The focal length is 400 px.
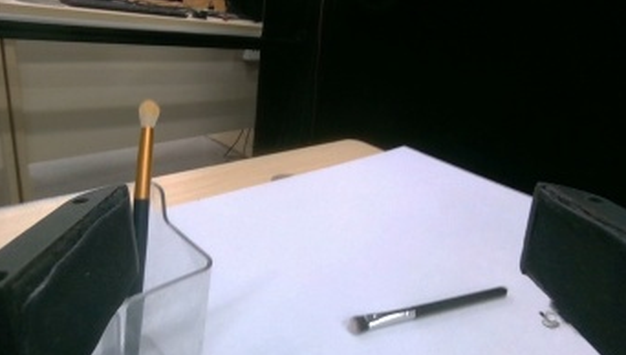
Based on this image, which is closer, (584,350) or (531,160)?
(584,350)

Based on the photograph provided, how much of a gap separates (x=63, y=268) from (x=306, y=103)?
5.048ft

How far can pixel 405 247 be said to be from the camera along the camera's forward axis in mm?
385

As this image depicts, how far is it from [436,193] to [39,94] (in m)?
1.26

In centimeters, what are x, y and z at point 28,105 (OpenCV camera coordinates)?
(-90.0, -22.8, 118.5)

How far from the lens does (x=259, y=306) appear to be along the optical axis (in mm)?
274

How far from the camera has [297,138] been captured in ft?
5.29

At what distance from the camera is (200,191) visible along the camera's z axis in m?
0.45

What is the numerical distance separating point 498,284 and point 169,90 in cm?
149.7

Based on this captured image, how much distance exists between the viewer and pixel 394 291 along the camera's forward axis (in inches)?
12.66

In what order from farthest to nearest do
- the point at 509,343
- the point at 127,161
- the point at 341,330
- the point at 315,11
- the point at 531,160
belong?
the point at 127,161
the point at 315,11
the point at 531,160
the point at 509,343
the point at 341,330

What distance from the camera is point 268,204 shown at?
16.14 inches

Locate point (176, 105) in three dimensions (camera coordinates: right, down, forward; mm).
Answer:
(-577, -306, 1634)

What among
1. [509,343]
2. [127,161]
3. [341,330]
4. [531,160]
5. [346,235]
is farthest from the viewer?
[127,161]

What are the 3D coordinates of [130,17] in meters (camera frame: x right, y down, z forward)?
(-0.637, -0.561, 1.333)

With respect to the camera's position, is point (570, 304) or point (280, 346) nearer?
point (570, 304)

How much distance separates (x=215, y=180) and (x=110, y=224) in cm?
41.8

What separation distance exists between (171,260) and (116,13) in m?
1.41

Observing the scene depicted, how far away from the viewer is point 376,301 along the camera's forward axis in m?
0.31

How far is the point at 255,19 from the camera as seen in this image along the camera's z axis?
6.625ft

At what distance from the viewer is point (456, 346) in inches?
11.01

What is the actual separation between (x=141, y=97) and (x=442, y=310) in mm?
1471

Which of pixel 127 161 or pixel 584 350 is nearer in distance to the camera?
pixel 584 350
